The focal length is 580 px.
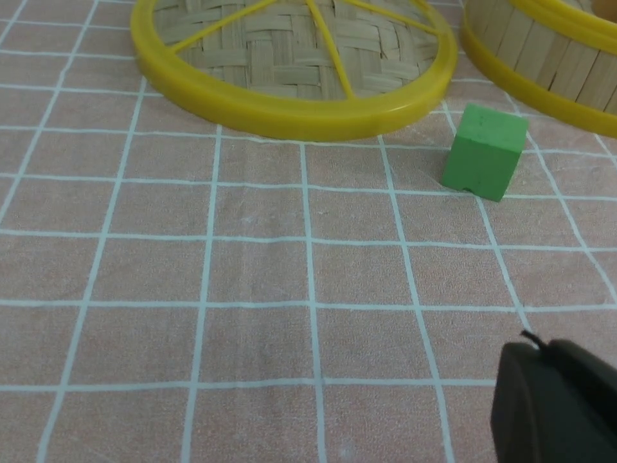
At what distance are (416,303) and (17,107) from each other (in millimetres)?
248

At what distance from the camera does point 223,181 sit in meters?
0.308

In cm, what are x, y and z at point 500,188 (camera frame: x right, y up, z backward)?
(10.4, 2.4, -31.5)

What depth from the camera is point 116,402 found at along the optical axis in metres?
0.215

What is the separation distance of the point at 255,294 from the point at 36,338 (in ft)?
0.292

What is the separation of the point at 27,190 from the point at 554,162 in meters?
0.295

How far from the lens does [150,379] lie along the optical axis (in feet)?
0.732

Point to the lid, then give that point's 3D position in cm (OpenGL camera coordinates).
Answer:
(288, 109), at (-1.1, 7.0, -33.3)

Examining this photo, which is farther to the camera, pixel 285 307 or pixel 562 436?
pixel 285 307

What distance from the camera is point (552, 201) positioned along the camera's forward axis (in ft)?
1.073

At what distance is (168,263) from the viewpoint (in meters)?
0.265

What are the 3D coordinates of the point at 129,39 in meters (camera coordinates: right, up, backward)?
(-0.122, 0.131, -0.399)

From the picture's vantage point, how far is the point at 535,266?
289mm

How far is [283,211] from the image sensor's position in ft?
0.975

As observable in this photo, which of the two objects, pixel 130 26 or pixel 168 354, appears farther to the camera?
pixel 130 26

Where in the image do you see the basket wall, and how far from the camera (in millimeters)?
(590, 78), 364 millimeters

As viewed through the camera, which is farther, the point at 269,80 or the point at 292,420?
the point at 269,80

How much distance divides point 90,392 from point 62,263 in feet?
0.223

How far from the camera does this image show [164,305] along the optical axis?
24.8cm
